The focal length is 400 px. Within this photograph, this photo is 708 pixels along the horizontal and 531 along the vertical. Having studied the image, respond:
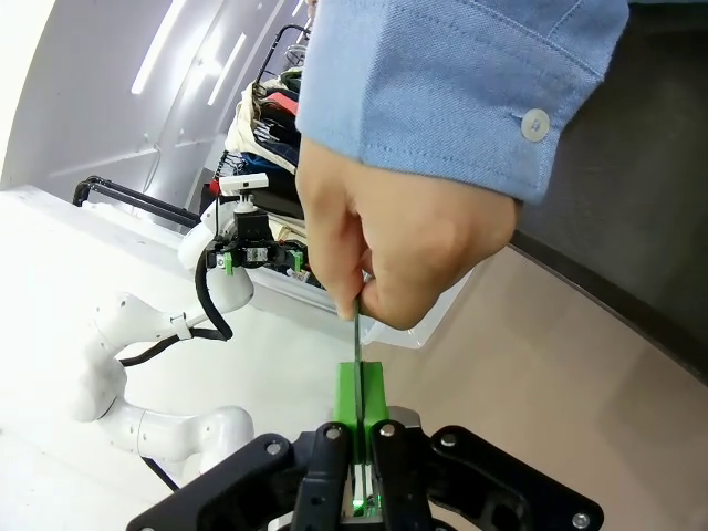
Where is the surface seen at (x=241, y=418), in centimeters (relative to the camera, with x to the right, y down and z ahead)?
(-25.4, 32.6, 83.6)

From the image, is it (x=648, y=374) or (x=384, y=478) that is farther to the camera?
(x=648, y=374)

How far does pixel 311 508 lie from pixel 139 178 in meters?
4.26

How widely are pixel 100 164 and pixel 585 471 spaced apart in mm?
3314

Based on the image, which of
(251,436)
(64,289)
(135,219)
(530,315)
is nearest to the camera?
(530,315)

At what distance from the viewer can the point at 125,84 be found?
236.9 centimetres

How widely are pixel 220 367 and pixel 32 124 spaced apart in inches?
66.04

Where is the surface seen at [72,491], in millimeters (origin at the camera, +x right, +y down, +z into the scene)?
(-2018, 1561, 2027)

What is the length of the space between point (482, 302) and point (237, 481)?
484 millimetres

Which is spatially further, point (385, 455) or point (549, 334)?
point (549, 334)

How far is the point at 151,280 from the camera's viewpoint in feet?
5.51

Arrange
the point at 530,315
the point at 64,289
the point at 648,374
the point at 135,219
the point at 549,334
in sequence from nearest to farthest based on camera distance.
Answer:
1. the point at 648,374
2. the point at 549,334
3. the point at 530,315
4. the point at 64,289
5. the point at 135,219

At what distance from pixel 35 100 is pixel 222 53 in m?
3.29

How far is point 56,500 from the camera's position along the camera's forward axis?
1.88m

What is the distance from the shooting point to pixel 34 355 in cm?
176.1

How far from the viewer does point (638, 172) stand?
321 millimetres

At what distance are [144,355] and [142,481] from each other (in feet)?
6.81

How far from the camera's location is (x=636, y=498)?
8.26 inches

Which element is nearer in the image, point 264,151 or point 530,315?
point 530,315

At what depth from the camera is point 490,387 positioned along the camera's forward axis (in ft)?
1.45

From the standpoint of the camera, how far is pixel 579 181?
408 millimetres

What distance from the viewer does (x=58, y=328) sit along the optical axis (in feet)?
5.62

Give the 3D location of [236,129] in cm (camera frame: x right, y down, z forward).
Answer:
(-54.7, -66.5, 171.5)
